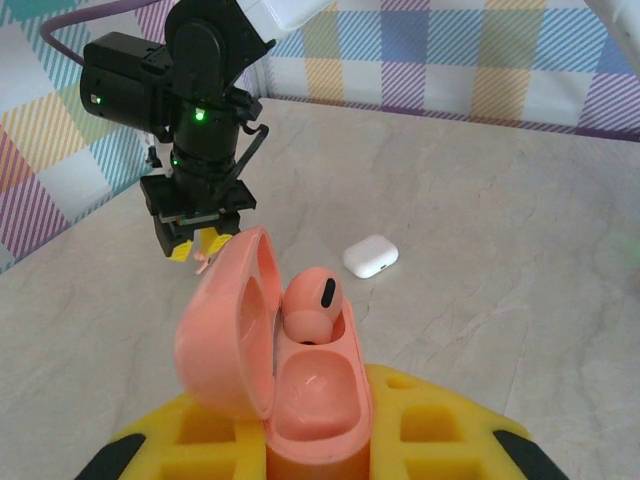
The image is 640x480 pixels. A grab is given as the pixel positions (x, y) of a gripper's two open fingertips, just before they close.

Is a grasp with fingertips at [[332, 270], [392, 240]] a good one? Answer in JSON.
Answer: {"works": true}

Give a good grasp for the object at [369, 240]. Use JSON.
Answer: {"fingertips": [[339, 251], [401, 270]]}

